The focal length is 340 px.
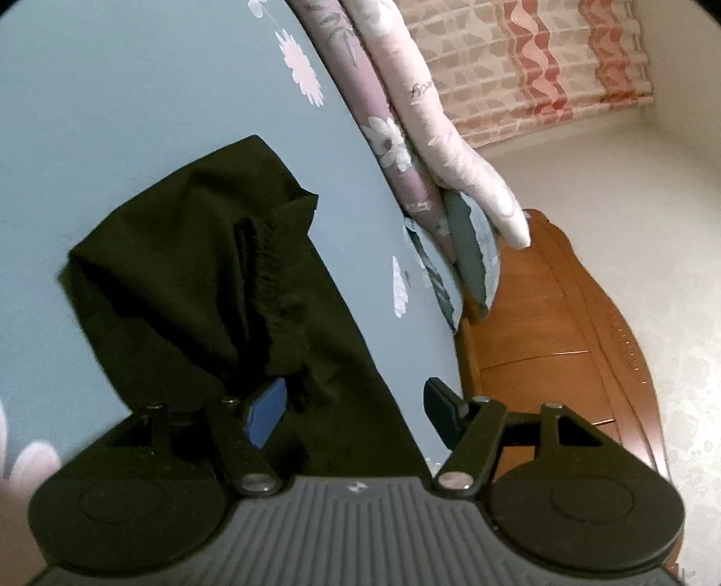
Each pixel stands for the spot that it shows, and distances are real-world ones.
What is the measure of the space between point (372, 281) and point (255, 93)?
0.909ft

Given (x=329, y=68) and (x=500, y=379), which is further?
(x=500, y=379)

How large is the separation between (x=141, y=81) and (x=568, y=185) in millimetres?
2080

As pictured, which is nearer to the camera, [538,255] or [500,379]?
[500,379]

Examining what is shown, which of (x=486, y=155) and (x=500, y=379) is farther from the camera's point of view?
(x=486, y=155)

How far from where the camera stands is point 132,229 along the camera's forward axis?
0.421 ft

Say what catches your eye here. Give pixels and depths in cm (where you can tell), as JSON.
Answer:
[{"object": "wooden headboard", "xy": [549, 325], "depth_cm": 99.6}, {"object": "ribbed cuff", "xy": [266, 266]}]

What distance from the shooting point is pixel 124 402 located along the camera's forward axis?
111mm

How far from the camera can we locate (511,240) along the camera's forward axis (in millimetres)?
894

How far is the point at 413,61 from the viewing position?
62.8 cm

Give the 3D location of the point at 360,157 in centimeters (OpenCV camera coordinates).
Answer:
(0.4, -27.3, 60.8)

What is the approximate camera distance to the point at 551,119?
6.121 ft

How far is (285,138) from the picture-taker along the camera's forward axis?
1.056 ft

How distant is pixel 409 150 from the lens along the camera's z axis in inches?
30.38

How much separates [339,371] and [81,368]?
204 millimetres

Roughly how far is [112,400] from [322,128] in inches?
17.51

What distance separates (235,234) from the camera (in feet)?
0.602

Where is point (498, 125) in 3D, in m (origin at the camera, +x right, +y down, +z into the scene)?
(0.973, -1.218, 1.985)
